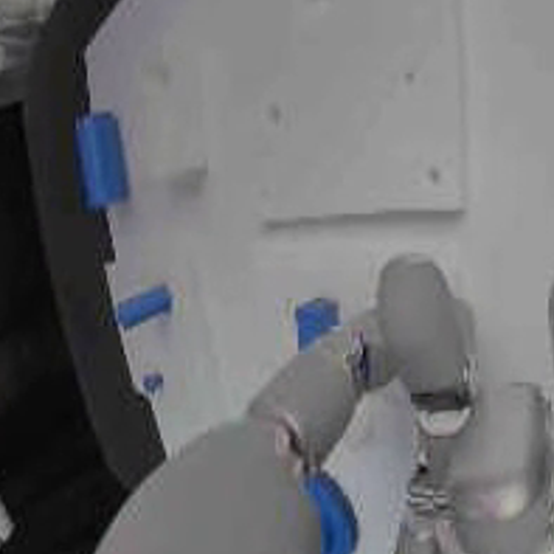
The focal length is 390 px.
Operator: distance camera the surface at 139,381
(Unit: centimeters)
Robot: 36.2 cm
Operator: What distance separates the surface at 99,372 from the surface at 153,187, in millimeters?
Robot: 319 mm
